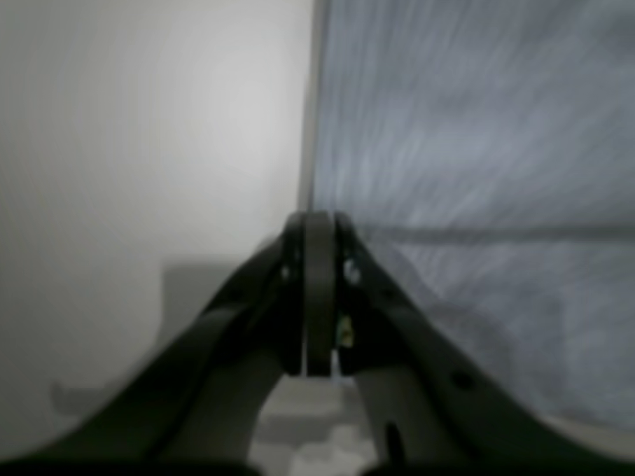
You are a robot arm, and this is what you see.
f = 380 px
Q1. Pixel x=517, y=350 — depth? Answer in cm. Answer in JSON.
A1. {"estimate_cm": 16.3}

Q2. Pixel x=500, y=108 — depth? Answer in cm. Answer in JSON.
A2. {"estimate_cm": 15.6}

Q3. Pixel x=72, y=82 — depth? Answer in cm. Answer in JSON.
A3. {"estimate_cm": 18.4}

